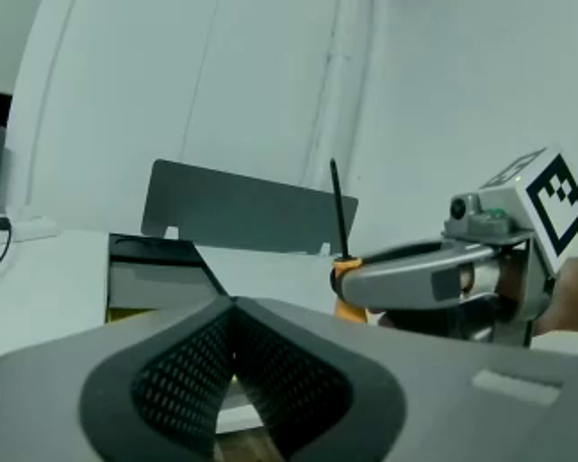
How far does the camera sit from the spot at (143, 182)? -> 774 millimeters.
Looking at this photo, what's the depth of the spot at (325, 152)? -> 1010 millimeters.
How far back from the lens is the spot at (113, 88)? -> 625 millimeters.
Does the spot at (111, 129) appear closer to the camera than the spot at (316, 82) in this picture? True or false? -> True.
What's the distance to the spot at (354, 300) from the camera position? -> 182 millimeters.
